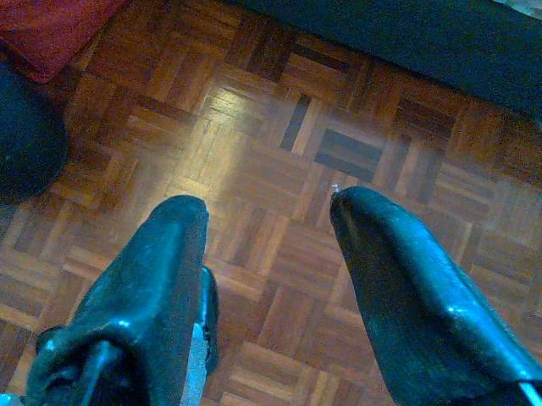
Operator: Find the depth of pixel (231, 394). Measure in mm. Roughly is fine. Reply in plain English.
Robot: The estimated depth of pixel (231, 394) from the camera is 673 mm.
Operator: what's the real distance pixel (342, 241) to pixel (265, 175)
Measure in mm. Roughly is fine. Reply in plain English.
Robot: Going straight from pixel (342, 241) to pixel (265, 175) covers 616 mm.
Operator: What is the distance between the camera and pixel (318, 139)? Measure in mm. Roughly is fine. Reply in plain English.
Robot: The depth of pixel (318, 139) is 723 mm.
Operator: What distance is pixel (342, 241) from the camera at? Measure in mm. Roughly is fine. Reply in plain English.
Robot: Looking through the camera, pixel (342, 241) is about 97 mm away.
Operator: Which one is more in the foreground, pixel (265, 355) or pixel (190, 232)? Reply in plain English.
Robot: Between pixel (265, 355) and pixel (190, 232), the one closer to the camera is pixel (190, 232).
Operator: Report the depth value at pixel (265, 175). Measure in mm. Roughly is fine. Reply in plain English.
Robot: The camera sees pixel (265, 175) at a depth of 709 mm.
Operator: In this picture, how far from the camera is pixel (139, 124)? Measure in mm. Roughly is fine. Reply in plain English.
Robot: Pixel (139, 124) appears at a camera distance of 702 mm.
